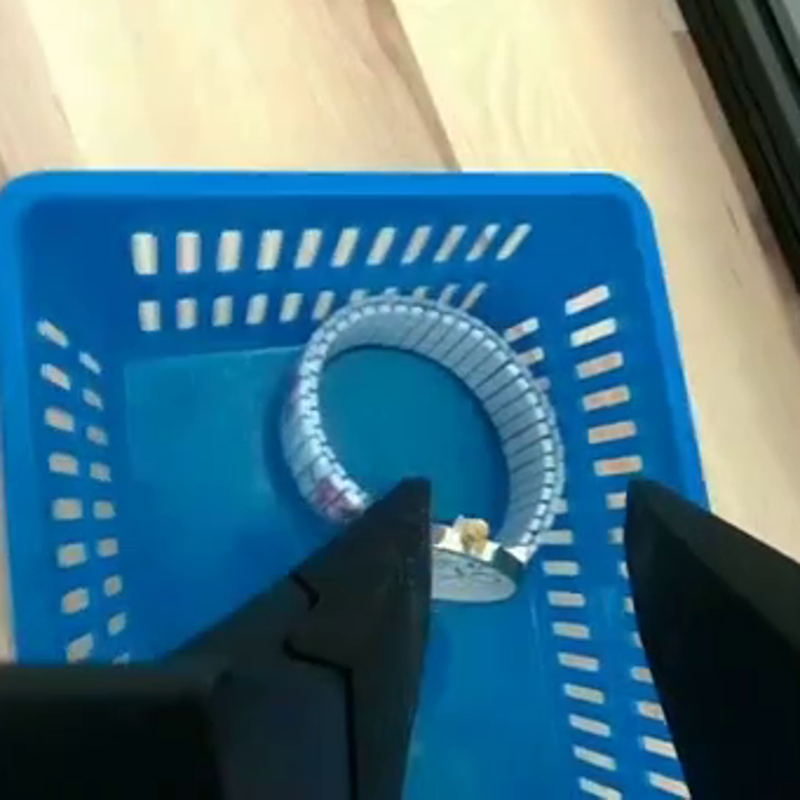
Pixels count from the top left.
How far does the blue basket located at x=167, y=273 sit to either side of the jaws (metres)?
0.063 metres left
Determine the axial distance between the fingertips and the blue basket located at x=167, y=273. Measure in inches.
Around 1.6 inches
